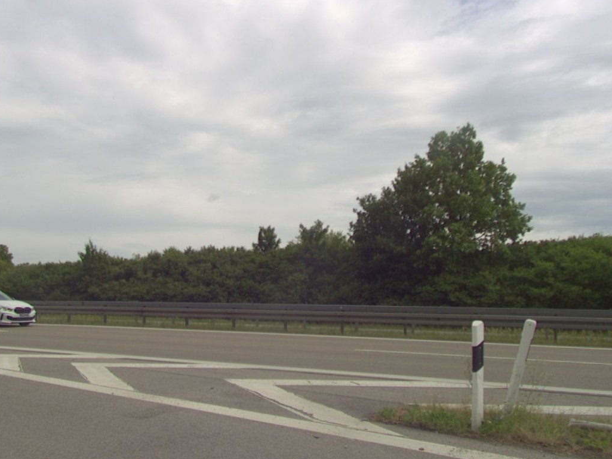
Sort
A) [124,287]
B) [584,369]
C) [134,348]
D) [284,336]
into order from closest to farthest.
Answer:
[584,369], [134,348], [284,336], [124,287]

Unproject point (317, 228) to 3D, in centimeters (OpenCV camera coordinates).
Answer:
(73, -3, 4501)

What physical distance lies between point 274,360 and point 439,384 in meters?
3.69

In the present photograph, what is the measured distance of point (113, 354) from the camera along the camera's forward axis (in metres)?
12.2

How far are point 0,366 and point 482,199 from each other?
1494 inches

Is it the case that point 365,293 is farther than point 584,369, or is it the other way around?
point 365,293

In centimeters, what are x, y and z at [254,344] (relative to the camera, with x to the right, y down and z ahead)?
(-137, 293, 1551)

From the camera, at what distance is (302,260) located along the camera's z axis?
42736 mm

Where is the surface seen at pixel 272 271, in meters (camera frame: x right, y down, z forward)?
(-2.49, 3.01, 43.39)

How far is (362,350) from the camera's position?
13944 millimetres

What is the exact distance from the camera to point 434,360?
12.3 metres

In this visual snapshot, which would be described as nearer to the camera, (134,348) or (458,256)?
(134,348)

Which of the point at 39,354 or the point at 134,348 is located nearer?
the point at 39,354

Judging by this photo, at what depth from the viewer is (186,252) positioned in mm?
49547

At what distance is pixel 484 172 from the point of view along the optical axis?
39.8 meters

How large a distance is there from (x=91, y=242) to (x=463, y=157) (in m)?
29.9

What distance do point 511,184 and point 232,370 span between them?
33.7 meters

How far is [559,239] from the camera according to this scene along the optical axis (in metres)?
38.5

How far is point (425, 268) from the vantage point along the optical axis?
4001 cm

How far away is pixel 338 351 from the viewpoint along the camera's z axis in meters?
13.7

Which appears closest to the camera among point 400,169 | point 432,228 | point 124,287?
point 432,228

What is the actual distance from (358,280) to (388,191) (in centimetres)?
601

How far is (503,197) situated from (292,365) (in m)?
32.1
